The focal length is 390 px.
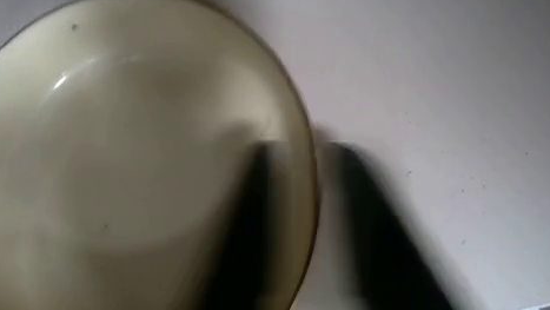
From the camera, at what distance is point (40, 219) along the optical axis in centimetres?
16.0

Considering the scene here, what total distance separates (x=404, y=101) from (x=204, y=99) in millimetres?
77

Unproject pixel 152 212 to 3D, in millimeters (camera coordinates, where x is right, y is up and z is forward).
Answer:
(-50, -24, 158)

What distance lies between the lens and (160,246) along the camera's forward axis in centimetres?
15.5

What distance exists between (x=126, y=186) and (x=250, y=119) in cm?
6.0

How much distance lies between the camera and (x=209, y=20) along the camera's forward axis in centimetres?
14.6

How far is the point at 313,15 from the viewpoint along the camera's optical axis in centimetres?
14.9

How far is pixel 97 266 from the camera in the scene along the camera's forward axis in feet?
0.51

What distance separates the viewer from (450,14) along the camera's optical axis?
138 mm

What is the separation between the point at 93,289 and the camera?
15.4cm

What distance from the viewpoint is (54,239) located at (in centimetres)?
15.9

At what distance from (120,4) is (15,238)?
0.10m

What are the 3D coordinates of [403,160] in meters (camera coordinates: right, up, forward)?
(0.044, -0.002, 0.133)

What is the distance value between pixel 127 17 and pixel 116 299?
0.370 ft

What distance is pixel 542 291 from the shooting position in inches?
4.69

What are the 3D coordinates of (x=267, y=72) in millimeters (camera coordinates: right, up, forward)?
(-3, 31, 144)

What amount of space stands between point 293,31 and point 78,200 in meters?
0.11

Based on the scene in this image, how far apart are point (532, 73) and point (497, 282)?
0.07 m
